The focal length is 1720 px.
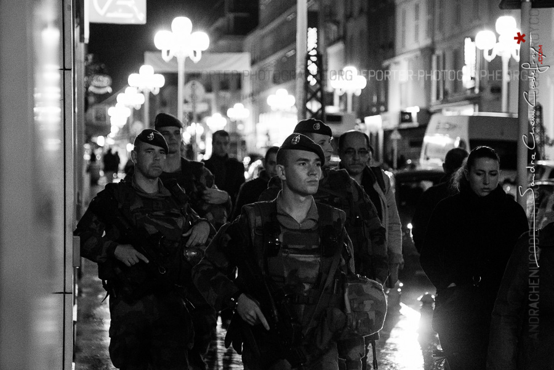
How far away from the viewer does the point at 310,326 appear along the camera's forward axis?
8.17 metres

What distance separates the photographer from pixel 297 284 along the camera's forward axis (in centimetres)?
813

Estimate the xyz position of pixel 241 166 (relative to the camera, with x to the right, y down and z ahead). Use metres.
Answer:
(-0.46, -0.24, 22.64)

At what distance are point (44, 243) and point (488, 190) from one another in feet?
22.9

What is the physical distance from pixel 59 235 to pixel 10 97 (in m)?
2.01

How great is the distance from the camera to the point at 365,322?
8119 mm

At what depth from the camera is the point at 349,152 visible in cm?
1417

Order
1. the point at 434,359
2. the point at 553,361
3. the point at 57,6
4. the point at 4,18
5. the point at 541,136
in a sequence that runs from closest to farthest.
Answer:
the point at 4,18
the point at 57,6
the point at 553,361
the point at 434,359
the point at 541,136

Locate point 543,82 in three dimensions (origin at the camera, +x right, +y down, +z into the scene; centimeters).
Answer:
(933, -358, 6026)

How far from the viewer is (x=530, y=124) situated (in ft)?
44.5

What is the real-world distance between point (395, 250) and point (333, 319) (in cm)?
644

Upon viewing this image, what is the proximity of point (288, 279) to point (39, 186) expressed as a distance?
421cm

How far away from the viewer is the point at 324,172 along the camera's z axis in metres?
11.5

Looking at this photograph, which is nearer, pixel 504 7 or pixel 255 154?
pixel 504 7

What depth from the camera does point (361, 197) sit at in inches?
457

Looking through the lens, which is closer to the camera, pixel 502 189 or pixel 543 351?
pixel 543 351

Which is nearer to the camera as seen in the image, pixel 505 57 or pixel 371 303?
pixel 371 303

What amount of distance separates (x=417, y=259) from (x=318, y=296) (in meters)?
17.3

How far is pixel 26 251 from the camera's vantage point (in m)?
3.55

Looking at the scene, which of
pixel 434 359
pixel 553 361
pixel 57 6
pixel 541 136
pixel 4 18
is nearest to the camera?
pixel 4 18

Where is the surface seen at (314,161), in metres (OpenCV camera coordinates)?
(0.18, -0.12, 8.40)

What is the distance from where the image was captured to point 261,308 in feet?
26.3

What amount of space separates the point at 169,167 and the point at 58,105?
9.18 metres
